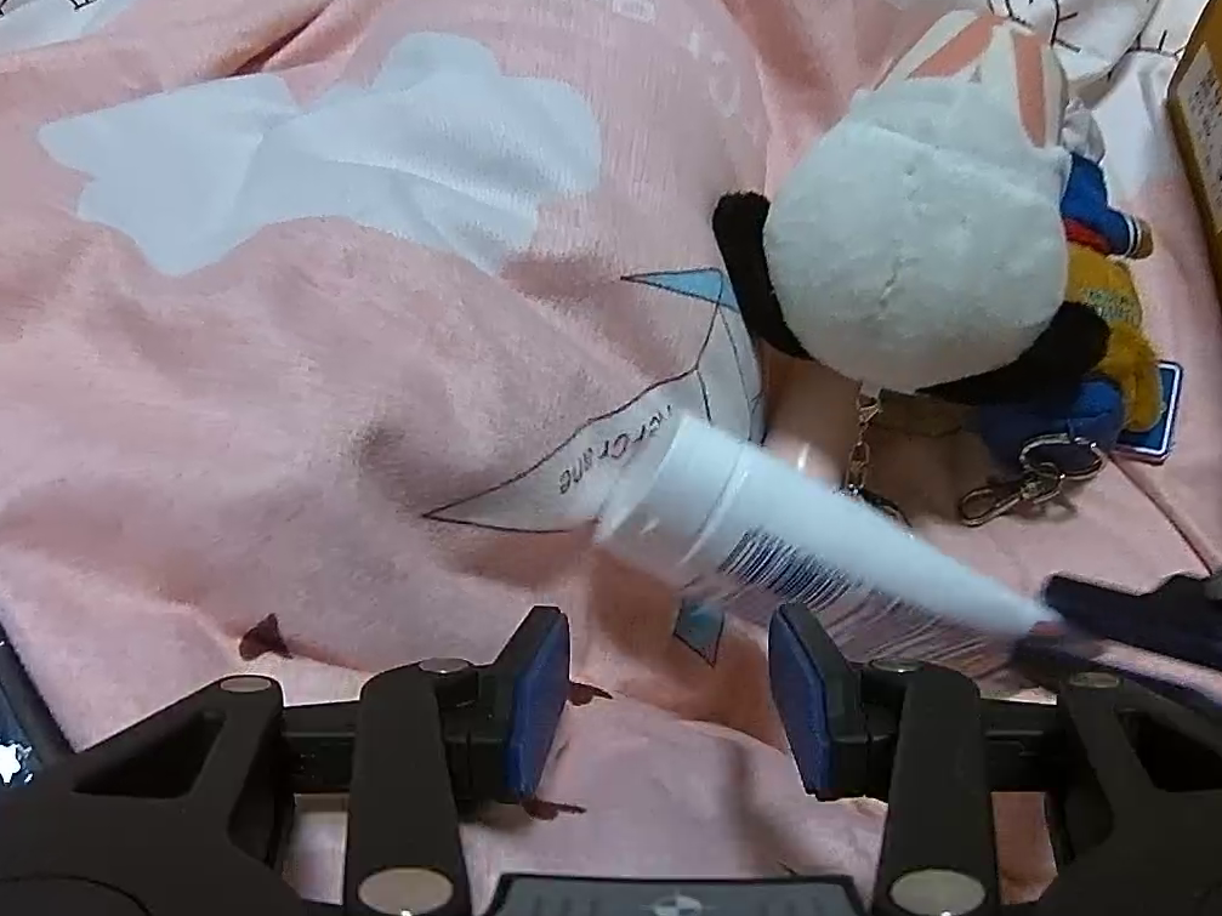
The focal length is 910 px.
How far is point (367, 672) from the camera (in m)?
0.142
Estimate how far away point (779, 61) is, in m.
0.321
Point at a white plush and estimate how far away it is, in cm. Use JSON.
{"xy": [915, 251], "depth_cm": 22.2}
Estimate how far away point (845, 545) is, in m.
0.173
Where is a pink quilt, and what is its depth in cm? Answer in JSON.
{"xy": [268, 235], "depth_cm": 17.1}
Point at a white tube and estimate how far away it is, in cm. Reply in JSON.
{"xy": [720, 521], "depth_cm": 16.5}
